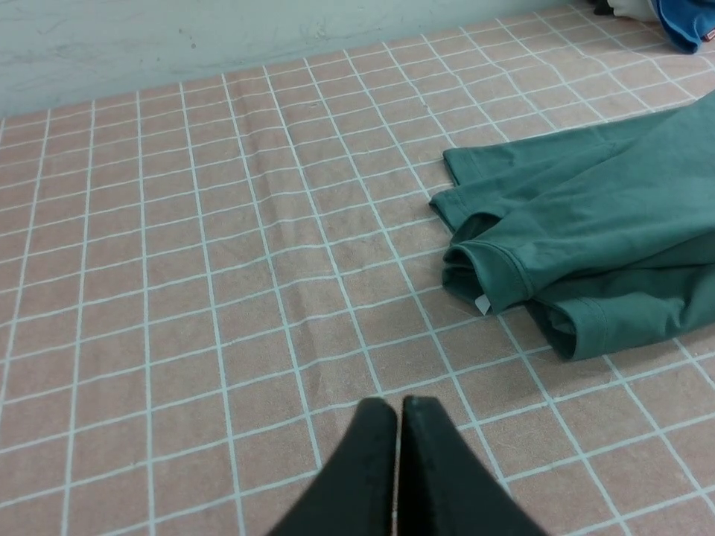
Between the point at 258,120 and the point at 68,218, which is at greater depth? Use a full sentence. Ranking the point at 258,120 and the point at 68,218 by depth, the farther comes out as the point at 258,120.
Tell me how far into the scene the point at 184,420 sits, measured from the camera. I need it in centimetres. Use a full sentence. The z-distance from the camera to the point at 184,420 is 42.0cm.
How much distance separates the camera from the point at 194,477? I need it in centimetres. Use a full sentence. The point at 194,477 sits 38.9cm from the camera.
The point at 320,315: more than 30cm from the lens or not? yes
Is the point at 260,198 nearer than 40cm to the camera or not? no
Compute the norm of the vector from the point at 258,120 to the point at 194,477. I need it in centimetres. Use a full sentence. The distance from the point at 258,120 to the point at 194,477 is 40.3cm.
